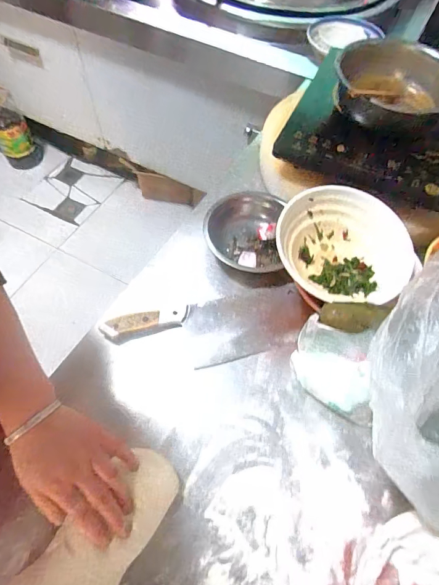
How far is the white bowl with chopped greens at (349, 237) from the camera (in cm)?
51.5
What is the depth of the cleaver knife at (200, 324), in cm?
52.0
